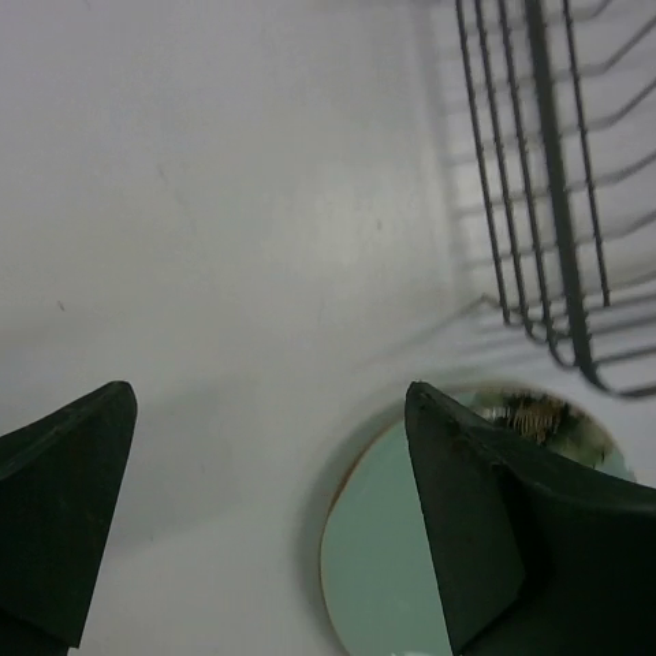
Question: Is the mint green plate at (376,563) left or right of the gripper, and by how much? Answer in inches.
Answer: 2.3 in to the right.

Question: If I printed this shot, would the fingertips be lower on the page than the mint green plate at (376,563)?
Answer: No.

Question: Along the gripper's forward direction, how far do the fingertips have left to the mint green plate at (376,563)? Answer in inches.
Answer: 0.5 in.

